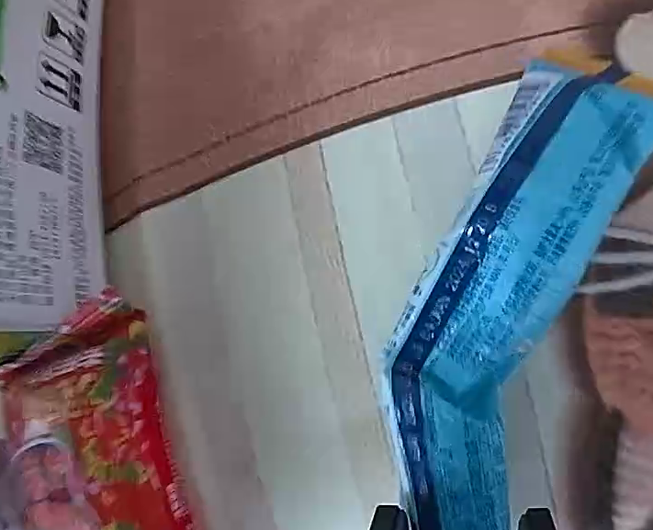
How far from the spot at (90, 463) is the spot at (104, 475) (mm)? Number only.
6
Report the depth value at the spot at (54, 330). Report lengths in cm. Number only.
14.5
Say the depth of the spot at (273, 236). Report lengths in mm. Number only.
142
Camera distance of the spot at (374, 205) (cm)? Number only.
13.2
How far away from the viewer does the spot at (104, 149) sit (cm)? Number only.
17.2
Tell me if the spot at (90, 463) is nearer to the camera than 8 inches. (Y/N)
Y
